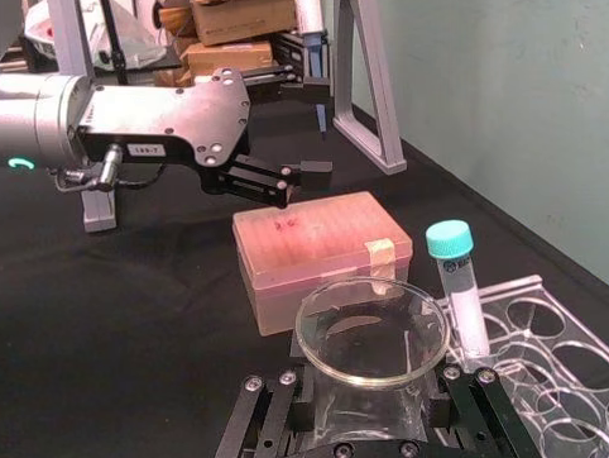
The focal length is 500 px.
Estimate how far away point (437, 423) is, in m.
0.134
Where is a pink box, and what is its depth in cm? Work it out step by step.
Position in the image: (298, 247)
Edges: (242, 276), (406, 235)
Size in the image = √((406 - 242)² + (276 - 235)²) = 169 px
Physical size ≈ 11.9 cm
Distance = focal length · physical size / size in the image = 500 · 11.9 / 169 = 35.2 cm
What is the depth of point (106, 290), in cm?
38.0
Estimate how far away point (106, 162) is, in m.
0.277
